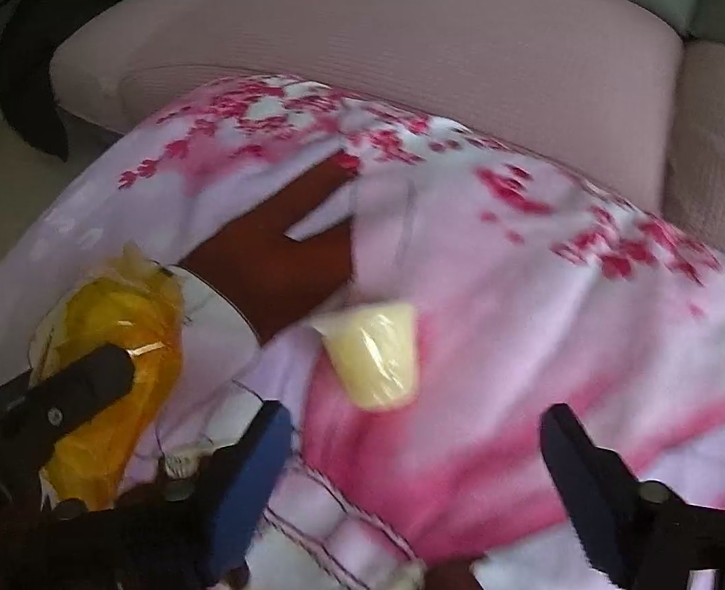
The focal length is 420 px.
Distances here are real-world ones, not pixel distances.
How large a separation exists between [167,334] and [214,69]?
0.406 m

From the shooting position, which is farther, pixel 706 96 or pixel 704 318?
pixel 706 96

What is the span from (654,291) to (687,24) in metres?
0.672

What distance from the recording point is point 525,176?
222mm

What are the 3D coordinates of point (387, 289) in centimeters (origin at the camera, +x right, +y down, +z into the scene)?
(1.1, -0.2, 18.5)

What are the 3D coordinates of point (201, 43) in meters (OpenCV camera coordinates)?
(-0.228, -0.335, 0.461)

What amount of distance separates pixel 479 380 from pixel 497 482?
0.042m

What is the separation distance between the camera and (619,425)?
14.0cm

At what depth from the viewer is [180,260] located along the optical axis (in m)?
0.210

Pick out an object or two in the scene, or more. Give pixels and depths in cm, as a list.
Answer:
- little jelly cup [375,360]: 14.7 cm

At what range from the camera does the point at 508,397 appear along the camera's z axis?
156 mm

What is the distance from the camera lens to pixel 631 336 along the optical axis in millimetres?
157

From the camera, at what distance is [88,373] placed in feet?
0.377

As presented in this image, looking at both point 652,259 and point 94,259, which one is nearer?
point 652,259

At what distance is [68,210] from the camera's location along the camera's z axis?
25.6 centimetres

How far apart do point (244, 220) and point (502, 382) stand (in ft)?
0.505

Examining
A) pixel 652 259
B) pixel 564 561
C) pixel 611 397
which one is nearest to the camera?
pixel 564 561

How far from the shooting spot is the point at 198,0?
1.969 feet
